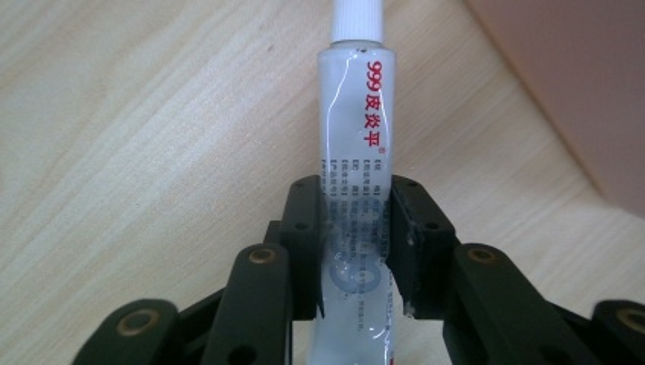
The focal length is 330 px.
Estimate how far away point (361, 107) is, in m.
0.092
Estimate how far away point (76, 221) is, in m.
0.127
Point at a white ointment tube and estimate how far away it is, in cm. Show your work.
Position in the image: (358, 137)
Edges: (320, 181), (390, 183)
Size in the image = sqrt((390 - 320)^2 + (183 - 181)^2) = 70 px
Real size: about 2.0 cm
Depth = focal length * real size / size in the image = 330 * 2.0 / 70 = 9.4 cm
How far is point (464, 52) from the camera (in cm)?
13.1
